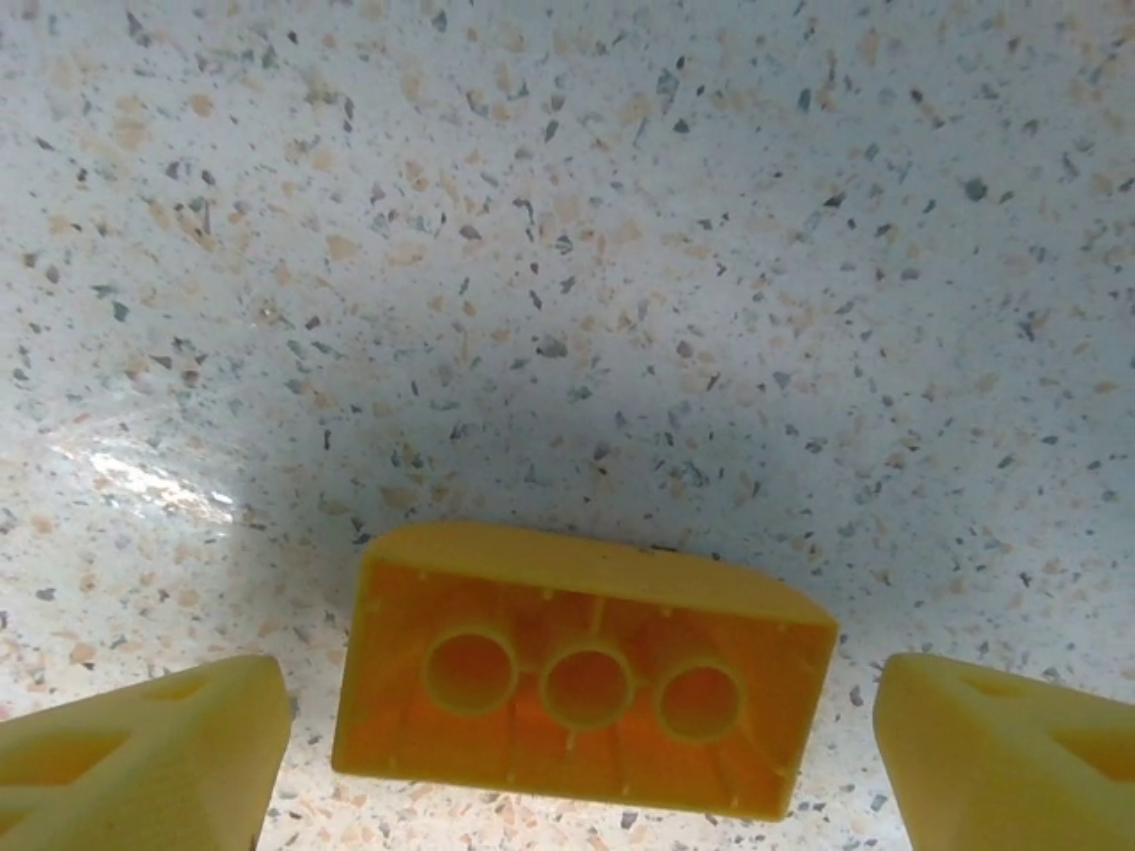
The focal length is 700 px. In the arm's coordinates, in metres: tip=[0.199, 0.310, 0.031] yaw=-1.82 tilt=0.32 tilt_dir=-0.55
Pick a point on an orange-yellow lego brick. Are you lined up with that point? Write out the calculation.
Orange-yellow lego brick: at (586, 683)
Going straight down, the gripper lands at: (579, 684)
Error right in the picture ≈ 0.000 m
Error up in the picture ≈ -0.001 m
Picture right, in the arm's axes = (cos(yaw), sin(yaw)) = (cos(-1.82), sin(-1.82)) = (-0.247, -0.969)
Picture up, in the arm's axes = (-sin(yaw), cos(yaw)) = (0.969, -0.247)
Move = error right × picture right + error up × picture up = 0.000 × (-0.247, -0.969) + (-0.001) × (0.969, -0.247) = (-0.001, 0.000) m
Target = tip + move = (0.199, 0.310) + (-0.001, 0.000) = (0.198, 0.310) m
Length of the move = √((-0.001)² + 0.000²) = 0.001 m
Lined up (within 0.02 m)? 0.001 < 0.02, so yes
